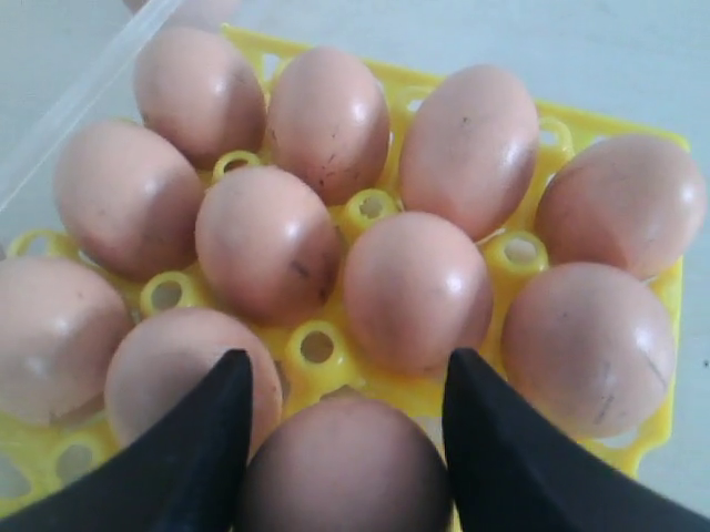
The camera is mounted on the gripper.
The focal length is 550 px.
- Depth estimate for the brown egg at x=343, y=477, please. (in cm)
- 9.3 centimetres
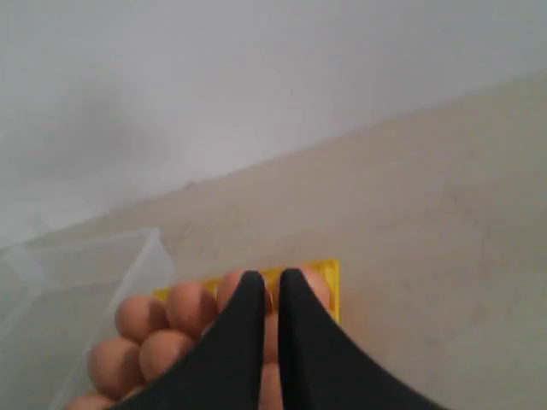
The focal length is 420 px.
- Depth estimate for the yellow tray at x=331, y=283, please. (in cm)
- 34.3 centimetres
